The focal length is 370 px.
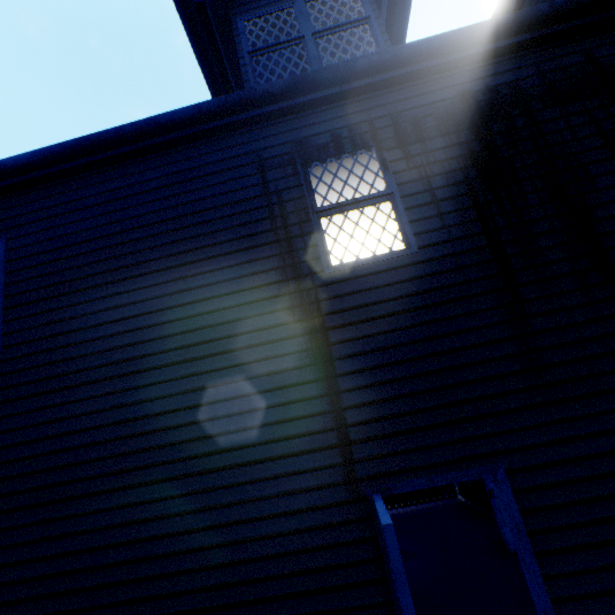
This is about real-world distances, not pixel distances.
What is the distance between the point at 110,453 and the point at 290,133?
4.31 m

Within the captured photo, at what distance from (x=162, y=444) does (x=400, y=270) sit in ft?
10.2

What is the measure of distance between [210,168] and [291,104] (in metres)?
1.29

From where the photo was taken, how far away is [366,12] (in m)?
5.57

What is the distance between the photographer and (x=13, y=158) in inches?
179

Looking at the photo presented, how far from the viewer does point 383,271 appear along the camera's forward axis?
13.4 ft

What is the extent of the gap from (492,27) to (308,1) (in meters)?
2.87

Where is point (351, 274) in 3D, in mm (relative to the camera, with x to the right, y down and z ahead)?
(474, -363, 4102)

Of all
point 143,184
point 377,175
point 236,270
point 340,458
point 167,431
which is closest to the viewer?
point 340,458

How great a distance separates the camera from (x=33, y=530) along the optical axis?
11.7 ft

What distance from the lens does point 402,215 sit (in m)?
4.24

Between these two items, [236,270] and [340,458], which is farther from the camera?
[236,270]

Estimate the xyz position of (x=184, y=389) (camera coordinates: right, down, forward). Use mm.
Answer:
(-1330, 882, 3872)

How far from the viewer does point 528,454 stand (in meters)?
3.39

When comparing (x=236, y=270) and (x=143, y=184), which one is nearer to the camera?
(x=236, y=270)

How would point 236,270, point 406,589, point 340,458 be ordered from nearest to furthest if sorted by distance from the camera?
point 406,589
point 340,458
point 236,270

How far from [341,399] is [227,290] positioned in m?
1.77

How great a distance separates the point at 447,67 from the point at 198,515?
230 inches

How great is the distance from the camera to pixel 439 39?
174 inches

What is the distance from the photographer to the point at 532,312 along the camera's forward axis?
379 cm

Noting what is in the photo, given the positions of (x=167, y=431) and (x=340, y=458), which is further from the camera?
(x=167, y=431)

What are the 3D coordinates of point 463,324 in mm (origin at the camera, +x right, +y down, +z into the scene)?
(1576, 180, 3814)

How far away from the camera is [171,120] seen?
4.52 m
